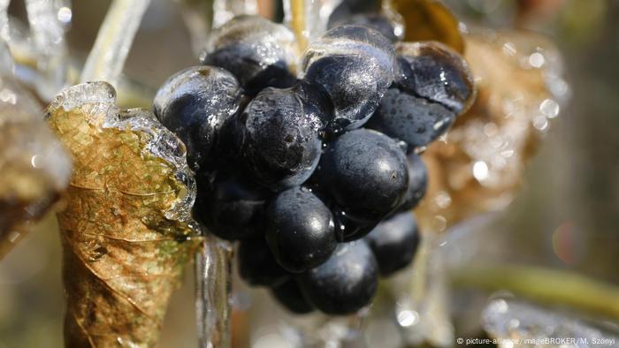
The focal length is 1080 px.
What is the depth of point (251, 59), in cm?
16.2
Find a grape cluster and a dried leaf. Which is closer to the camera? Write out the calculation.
Grape cluster: at (313, 150), depth ~ 15.1 cm
Dried leaf: at (493, 128), depth ~ 23.1 cm
Compare the depths: 15.1 < 23.1
Closer: grape cluster
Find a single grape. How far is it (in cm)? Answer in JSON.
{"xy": [350, 71], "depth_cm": 15.0}
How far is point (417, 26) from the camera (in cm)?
18.9
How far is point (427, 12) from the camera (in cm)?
18.6
